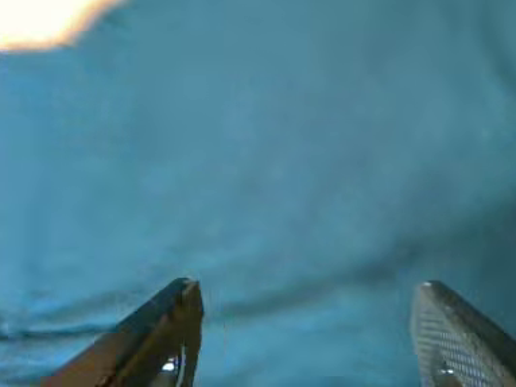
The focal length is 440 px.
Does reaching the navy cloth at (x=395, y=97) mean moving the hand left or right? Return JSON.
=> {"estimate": "right"}
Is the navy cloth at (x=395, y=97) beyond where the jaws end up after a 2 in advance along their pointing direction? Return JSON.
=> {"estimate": true}
